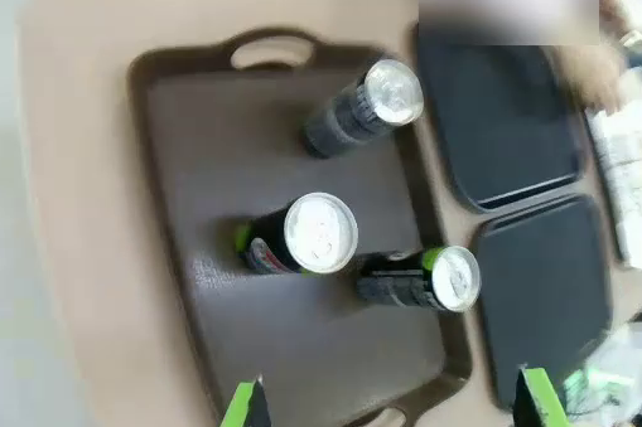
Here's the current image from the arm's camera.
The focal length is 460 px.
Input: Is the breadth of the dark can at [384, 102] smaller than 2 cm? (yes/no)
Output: No
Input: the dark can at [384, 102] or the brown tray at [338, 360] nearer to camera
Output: dark can
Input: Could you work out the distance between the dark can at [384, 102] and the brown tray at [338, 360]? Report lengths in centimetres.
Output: 24.1
